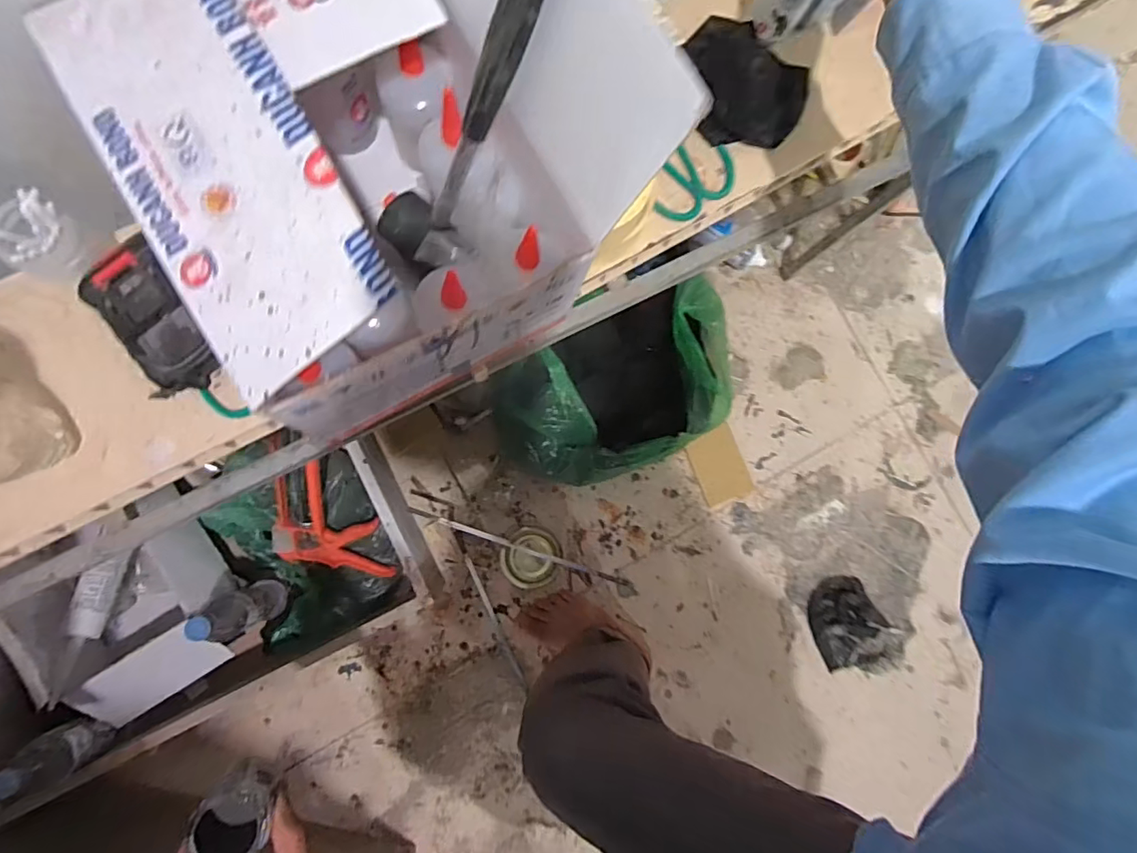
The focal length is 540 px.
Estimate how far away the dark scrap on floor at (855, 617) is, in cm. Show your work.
Opposite edges: (810, 631), (904, 632)
Physical size ~ 17.5 cm
Size in pixels = sqrt((904 - 810)**2 + (632 - 631)**2) = 94 px
Distance = focal length * physical size / size in pixels = 540 * 17.5 / 94 = 100.5 cm
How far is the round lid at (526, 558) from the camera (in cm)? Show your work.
Opposite edges: (499, 555), (562, 555)
Physical size ~ 10.3 cm
Size in pixels = 562 - 499 = 63 px
Distance = focal length * physical size / size in pixels = 540 * 10.3 / 63 = 88.3 cm
